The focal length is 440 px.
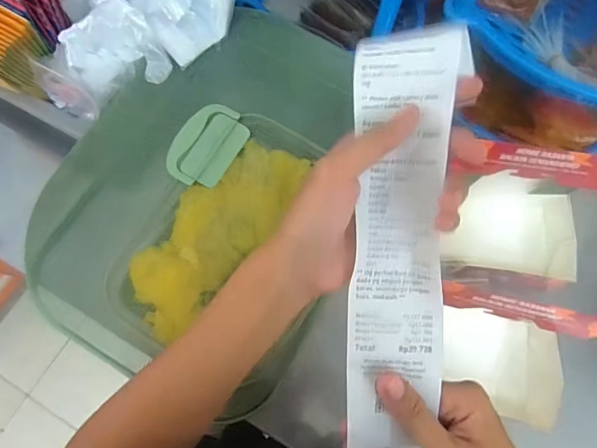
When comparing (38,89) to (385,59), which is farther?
(38,89)

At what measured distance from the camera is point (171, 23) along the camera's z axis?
0.483 metres

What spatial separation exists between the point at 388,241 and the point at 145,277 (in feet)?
1.123

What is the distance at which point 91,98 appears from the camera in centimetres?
47.3

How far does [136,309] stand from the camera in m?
0.508

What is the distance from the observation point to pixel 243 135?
43.7cm

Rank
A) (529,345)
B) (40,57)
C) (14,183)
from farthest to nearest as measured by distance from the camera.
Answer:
(14,183) → (529,345) → (40,57)

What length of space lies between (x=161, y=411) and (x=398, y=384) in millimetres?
145

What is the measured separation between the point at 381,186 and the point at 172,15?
361 millimetres

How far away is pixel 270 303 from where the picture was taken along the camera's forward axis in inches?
10.46

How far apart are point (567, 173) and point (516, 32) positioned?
0.171 meters

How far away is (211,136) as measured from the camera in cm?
43.5

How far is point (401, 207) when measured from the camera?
10.33 inches

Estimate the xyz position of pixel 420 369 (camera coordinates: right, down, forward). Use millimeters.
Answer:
(72, 86, 265)

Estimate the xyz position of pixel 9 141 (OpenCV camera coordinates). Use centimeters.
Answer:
(-38.7, -11.0, 57.9)

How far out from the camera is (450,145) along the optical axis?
9.29 inches

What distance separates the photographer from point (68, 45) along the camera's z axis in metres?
0.471

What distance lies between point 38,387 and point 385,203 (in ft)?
4.423

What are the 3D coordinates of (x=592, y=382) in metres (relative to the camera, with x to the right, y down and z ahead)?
(0.364, 0.196, 0.560)

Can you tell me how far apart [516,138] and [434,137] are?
1.314ft

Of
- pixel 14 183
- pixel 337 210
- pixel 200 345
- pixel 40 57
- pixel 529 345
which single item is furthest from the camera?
pixel 14 183

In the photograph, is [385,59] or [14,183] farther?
[14,183]

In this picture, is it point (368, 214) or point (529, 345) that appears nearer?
point (368, 214)
